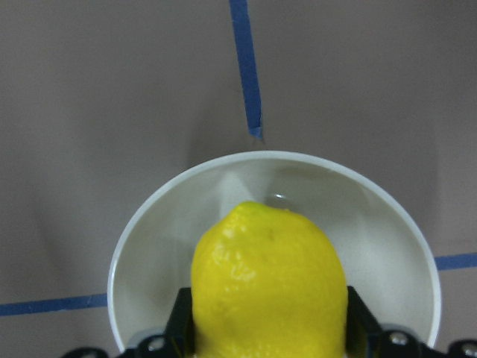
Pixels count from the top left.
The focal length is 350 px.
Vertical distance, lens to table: 21 cm
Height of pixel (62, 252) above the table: 0 cm
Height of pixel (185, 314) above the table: 10 cm
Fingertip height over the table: 7 cm
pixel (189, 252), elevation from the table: 2 cm
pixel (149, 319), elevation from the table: 5 cm
